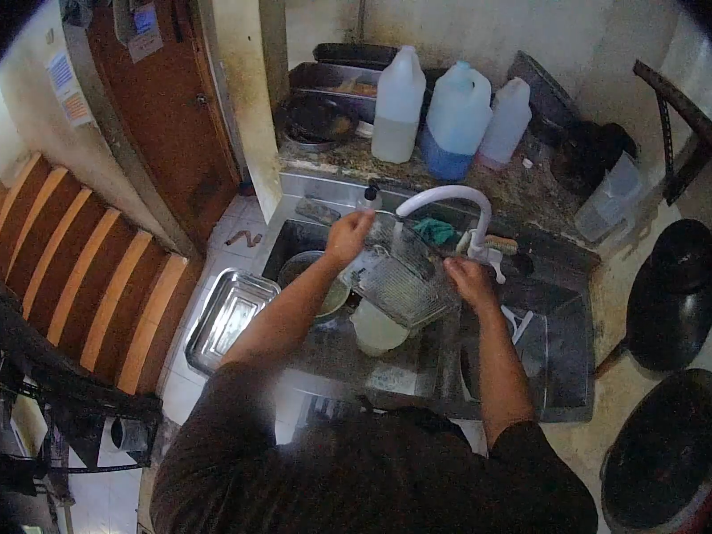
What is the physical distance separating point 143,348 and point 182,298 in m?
0.45

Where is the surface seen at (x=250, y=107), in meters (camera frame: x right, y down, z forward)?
(-0.294, -0.444, 0.623)

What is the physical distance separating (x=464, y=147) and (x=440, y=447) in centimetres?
69.1

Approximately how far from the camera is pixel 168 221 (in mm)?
1250

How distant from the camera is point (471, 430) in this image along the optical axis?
1.637ft

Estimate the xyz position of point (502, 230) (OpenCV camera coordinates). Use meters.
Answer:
(0.467, -0.118, 0.776)

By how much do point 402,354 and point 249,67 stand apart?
0.94 meters

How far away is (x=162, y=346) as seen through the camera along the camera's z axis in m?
1.35

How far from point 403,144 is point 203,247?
4.989 feet

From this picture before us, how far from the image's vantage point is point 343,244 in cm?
49.3

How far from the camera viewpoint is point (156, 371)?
127.9 cm

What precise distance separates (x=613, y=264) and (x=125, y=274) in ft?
7.70

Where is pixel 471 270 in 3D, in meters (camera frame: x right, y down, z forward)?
(0.224, 0.007, 0.496)

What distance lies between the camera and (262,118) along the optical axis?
652 millimetres

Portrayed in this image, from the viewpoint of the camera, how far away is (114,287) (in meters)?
1.13

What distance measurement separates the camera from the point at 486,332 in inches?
17.75

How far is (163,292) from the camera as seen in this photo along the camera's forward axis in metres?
1.36

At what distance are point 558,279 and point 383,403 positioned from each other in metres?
0.78
